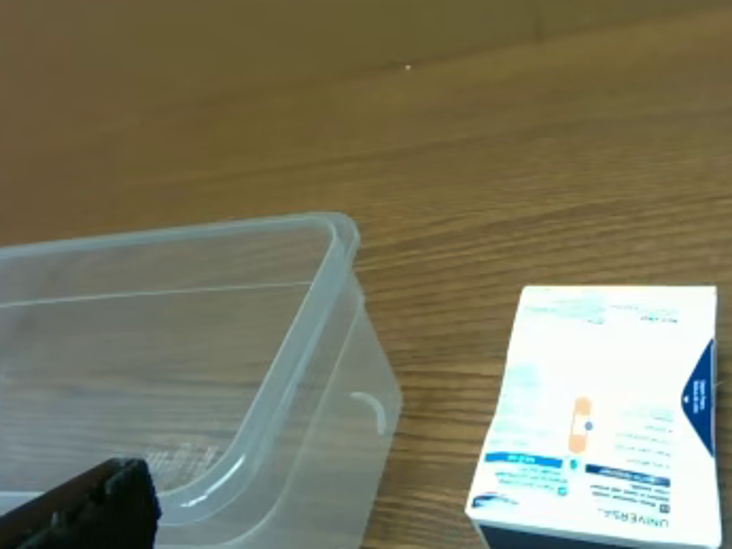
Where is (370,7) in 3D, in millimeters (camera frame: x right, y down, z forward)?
(5, -242, 619)

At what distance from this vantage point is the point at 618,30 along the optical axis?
1.800 ft

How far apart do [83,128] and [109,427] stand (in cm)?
50.7

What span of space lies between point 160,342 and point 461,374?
0.161m

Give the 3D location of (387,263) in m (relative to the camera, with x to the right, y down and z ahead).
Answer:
(0.014, -0.007, 0.416)

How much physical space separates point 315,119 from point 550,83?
8.24 inches

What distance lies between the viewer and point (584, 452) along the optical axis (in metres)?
0.226

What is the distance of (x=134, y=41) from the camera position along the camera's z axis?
729mm

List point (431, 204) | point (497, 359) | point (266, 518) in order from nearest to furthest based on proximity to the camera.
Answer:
point (266, 518) < point (497, 359) < point (431, 204)

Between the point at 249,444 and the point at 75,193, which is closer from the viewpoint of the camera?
the point at 249,444

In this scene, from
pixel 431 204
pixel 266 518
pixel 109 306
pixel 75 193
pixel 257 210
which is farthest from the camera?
pixel 75 193

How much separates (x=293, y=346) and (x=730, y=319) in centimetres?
19.6

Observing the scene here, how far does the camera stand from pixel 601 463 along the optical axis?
8.73 inches

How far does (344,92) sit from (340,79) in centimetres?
3.2

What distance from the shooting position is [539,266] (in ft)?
1.197

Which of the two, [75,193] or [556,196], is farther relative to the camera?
[75,193]

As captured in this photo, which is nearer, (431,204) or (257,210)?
(431,204)

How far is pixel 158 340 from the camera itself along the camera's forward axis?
38.0cm

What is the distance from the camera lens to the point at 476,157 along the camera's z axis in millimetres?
472

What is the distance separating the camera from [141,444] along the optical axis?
0.372 metres

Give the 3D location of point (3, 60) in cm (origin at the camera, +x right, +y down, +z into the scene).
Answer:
(-38.9, -23.4, 80.3)

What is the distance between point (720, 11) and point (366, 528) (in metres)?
0.483

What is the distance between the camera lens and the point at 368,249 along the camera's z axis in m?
0.435
